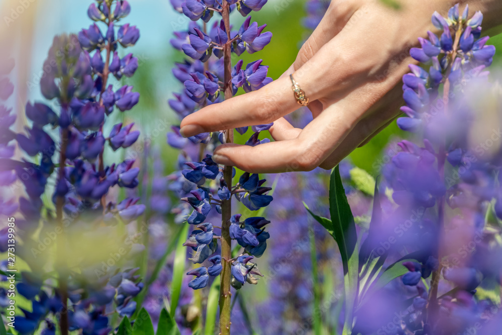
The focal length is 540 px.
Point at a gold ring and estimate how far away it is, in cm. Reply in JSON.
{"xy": [298, 93], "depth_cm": 29.9}
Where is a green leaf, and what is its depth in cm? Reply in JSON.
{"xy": [341, 219], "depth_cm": 29.2}
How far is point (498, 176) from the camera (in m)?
0.269
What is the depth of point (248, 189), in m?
0.284
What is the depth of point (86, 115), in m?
0.274
